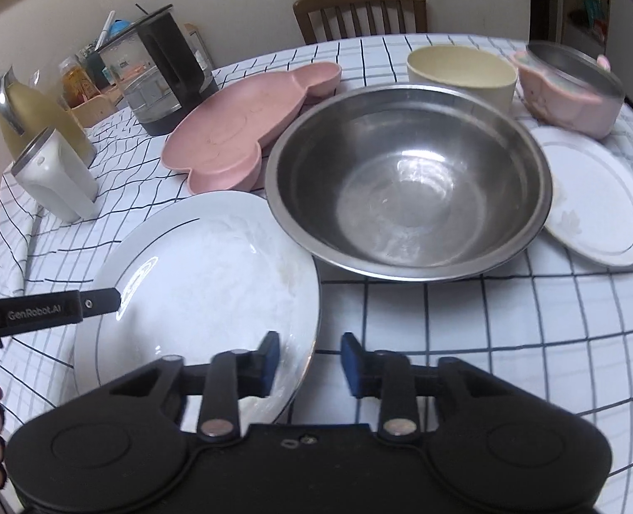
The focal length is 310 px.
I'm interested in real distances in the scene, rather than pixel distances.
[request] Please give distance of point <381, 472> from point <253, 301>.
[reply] That's roughly 170mm.
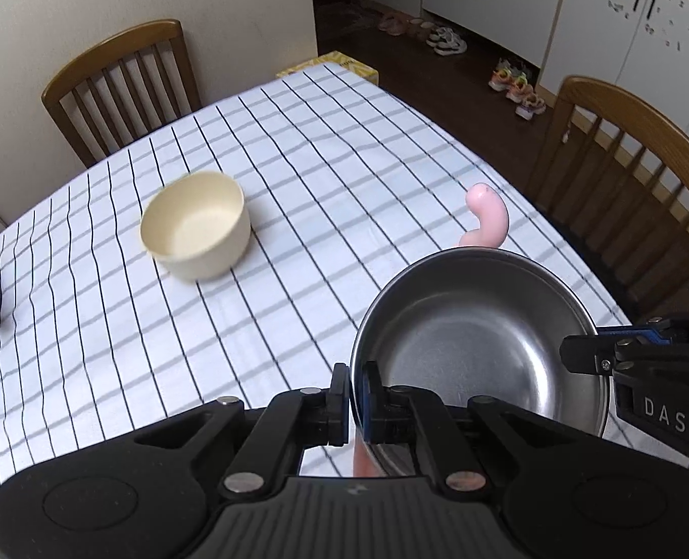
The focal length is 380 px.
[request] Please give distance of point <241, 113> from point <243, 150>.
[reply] That's roughly 92mm.
